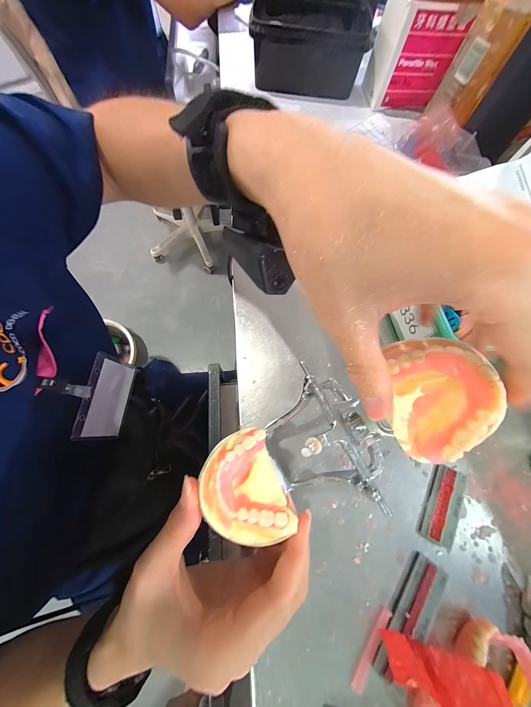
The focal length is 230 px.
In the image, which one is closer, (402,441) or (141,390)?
(402,441)

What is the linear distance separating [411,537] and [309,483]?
0.336ft

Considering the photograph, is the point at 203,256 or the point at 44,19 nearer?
the point at 44,19

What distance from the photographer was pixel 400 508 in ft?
0.647

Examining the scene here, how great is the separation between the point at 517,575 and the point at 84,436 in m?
0.428

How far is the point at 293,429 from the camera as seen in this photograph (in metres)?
0.215

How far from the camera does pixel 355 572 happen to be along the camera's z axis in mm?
182

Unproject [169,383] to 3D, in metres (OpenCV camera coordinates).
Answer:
(-0.199, 0.062, 0.478)

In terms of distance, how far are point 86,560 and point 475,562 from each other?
1.519 ft

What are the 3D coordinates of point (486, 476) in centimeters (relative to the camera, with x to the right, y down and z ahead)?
(19.9, 11.1, 20.9)

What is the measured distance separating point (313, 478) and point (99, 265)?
4.774 feet

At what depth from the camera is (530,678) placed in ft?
0.519

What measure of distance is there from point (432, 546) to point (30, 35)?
49.54 inches

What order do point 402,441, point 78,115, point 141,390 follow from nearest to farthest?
1. point 402,441
2. point 78,115
3. point 141,390

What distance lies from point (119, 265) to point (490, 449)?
1.503 metres

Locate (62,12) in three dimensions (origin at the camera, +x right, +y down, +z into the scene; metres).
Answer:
(-0.459, -0.774, 0.524)

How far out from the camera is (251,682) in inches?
6.41

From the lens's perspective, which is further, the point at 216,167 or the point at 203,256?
the point at 203,256

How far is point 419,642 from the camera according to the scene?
163mm

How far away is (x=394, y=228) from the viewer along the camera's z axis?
77 millimetres

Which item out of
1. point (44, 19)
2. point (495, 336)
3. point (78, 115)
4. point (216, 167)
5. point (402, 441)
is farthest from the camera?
point (44, 19)

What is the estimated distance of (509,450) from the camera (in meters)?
0.219

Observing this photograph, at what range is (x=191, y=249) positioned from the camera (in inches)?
49.18
